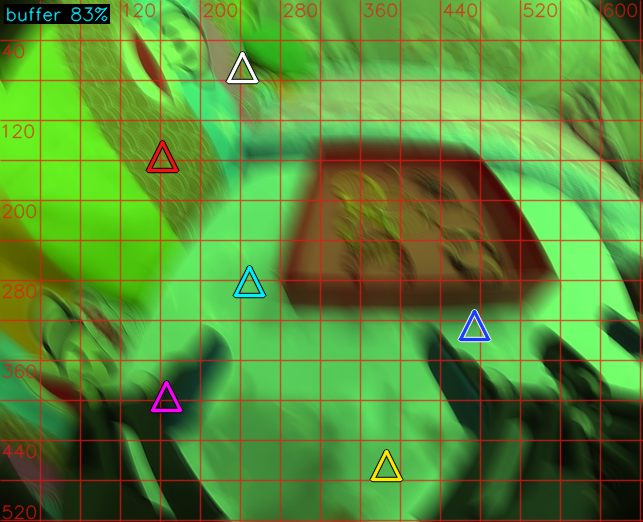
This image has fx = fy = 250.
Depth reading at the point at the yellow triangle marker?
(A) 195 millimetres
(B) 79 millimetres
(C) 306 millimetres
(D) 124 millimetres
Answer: D
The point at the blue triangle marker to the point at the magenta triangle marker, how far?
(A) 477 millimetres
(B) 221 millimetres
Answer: B
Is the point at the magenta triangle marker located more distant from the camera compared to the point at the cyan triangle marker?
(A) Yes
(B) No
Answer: B
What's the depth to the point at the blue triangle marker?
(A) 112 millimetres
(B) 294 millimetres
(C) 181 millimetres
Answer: C
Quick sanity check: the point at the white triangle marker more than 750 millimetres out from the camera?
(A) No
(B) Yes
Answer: A
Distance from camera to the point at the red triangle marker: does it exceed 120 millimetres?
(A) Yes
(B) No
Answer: A
